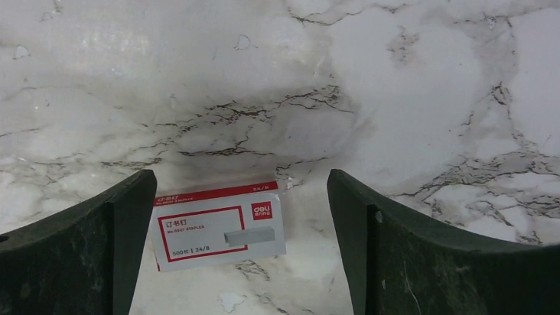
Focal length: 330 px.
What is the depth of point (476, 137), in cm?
17.8
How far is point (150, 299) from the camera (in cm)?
19.4
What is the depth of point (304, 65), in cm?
16.2
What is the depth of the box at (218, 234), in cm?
18.2
